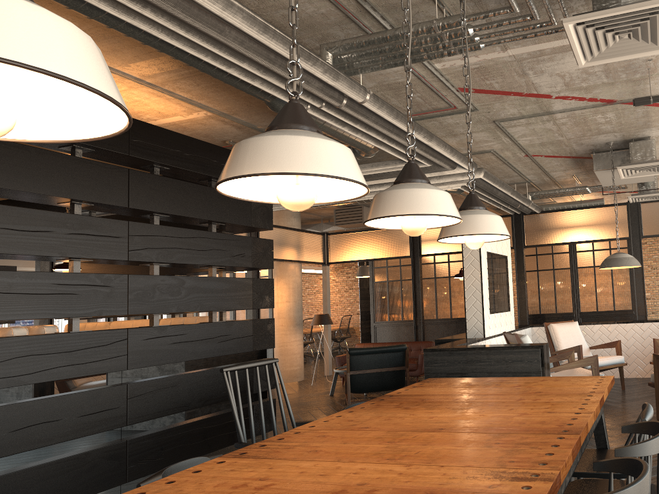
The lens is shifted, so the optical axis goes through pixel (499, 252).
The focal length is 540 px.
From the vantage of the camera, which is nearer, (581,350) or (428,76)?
(428,76)

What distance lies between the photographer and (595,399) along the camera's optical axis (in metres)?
2.38

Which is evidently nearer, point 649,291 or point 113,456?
point 113,456

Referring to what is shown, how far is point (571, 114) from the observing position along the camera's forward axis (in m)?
5.49

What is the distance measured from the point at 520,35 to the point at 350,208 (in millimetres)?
6932

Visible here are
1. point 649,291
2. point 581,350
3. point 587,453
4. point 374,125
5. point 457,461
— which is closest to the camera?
point 457,461

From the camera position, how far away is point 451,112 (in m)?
5.20

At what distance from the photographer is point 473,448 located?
171cm

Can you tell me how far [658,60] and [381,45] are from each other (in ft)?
7.35

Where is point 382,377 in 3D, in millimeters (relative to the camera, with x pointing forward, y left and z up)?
(6382, 1387, -1489)

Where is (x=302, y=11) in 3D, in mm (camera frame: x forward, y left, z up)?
(3318, 1223, 1491)

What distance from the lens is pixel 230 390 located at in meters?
2.33

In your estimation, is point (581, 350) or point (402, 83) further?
point (581, 350)

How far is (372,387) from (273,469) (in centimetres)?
493

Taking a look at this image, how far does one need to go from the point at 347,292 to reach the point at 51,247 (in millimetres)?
12458

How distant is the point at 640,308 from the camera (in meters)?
8.63

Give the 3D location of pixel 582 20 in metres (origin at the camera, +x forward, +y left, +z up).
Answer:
(2.85, -0.44, 1.24)

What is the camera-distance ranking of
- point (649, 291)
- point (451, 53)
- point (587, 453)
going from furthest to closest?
point (649, 291), point (451, 53), point (587, 453)

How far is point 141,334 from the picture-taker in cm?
389

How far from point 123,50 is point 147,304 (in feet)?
5.88

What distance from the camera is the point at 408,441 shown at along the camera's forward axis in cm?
184

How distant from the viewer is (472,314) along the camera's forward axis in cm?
626

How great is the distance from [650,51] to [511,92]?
68.9 inches
